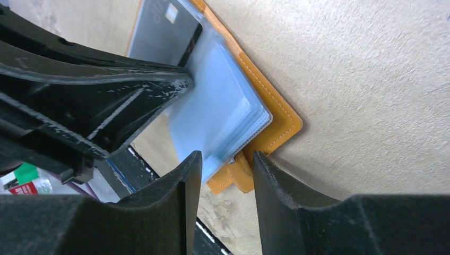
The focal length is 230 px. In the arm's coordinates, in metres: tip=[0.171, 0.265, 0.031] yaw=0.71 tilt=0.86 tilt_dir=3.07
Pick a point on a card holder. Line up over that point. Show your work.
Card holder: at (235, 173)
Spot straight below the gripper: (228, 154)
Error right in the image ≈ -0.001 m
Error up in the image ≈ -0.018 m
Image right, in the arm's axes = (cos(yaw), sin(yaw)) = (cos(0.71), sin(0.71)) = (0.758, 0.652)
Image up, in the arm's axes = (-sin(yaw), cos(yaw)) = (-0.652, 0.758)
Move = error right * image right + error up * image up = -0.001 * (0.758, 0.652) + (-0.018) * (-0.652, 0.758) = (0.011, -0.014) m
Goal = tip + move = (0.171, 0.265) + (0.011, -0.014) = (0.182, 0.251) m
Distance to move = sqrt(0.011^2 + (-0.014)^2) = 0.018 m
Lined up before moving (within 0.02 m)? 0.018 < 0.02, so yes
